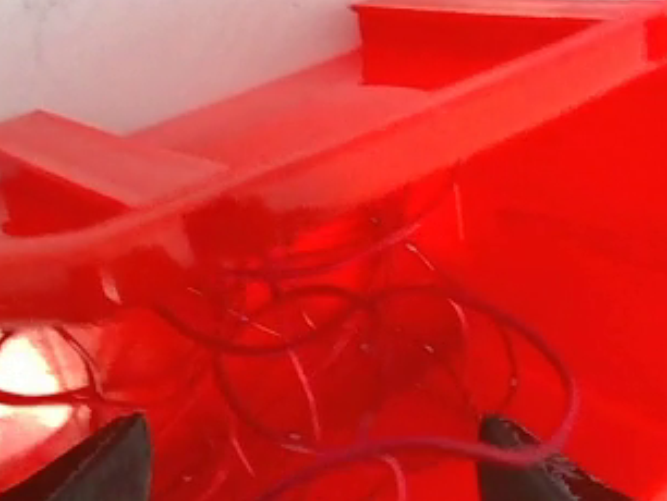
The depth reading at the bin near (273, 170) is 4.2 inches.
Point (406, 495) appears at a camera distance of 7.9 inches.
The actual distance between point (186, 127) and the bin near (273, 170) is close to 2.9 inches.
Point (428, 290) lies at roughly 9.2 inches from the camera.
